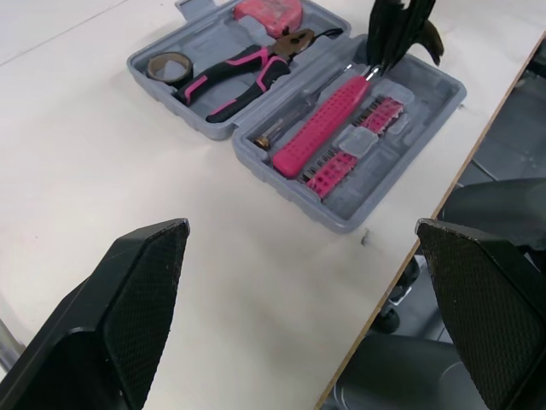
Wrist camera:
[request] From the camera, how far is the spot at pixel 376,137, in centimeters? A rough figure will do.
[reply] 27 cm
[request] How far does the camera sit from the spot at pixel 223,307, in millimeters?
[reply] 214 mm
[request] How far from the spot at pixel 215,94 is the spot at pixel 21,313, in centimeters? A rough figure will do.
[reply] 21 cm
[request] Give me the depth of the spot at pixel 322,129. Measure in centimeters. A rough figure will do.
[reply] 27 cm
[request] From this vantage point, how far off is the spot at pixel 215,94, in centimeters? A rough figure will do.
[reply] 29 cm
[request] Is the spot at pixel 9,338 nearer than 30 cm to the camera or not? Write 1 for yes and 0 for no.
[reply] 1
